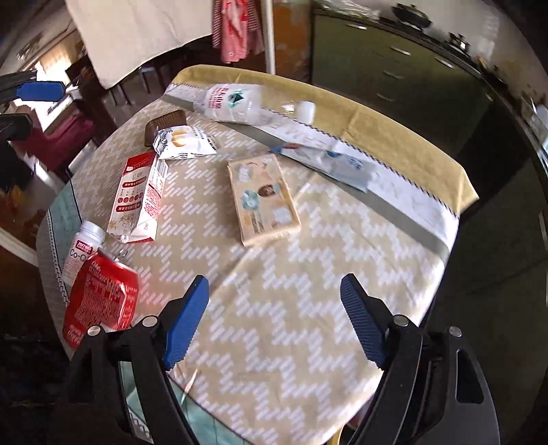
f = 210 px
What's the length of the vector from the beige box at (263,198) to the snack wrapper at (182,141)? (in meters) Leave out the unit.
0.130
What does the beige box measure across? (in meters) Leave out the unit.
0.057
Distance of the red-and-white carton at (140,198) relative to the red soda can at (99,300)? (in meters) Leave out the unit.
0.118
